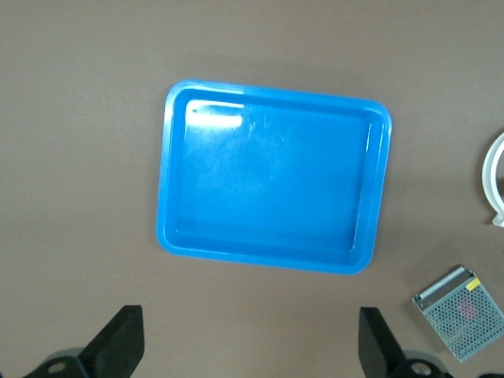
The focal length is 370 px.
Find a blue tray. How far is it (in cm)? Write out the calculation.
Position in the image: (272, 174)
Edge pixels: (160, 164), (382, 190)
Size in the image = √((382 - 160)² + (190 - 164)²) = 224 px
True size ≈ 33.2 cm
Depth = focal length · true size / size in the image = 370 · 33.2 / 224 = 54.8 cm
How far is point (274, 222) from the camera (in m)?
0.581
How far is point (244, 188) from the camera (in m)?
0.574
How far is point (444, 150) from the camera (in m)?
0.568
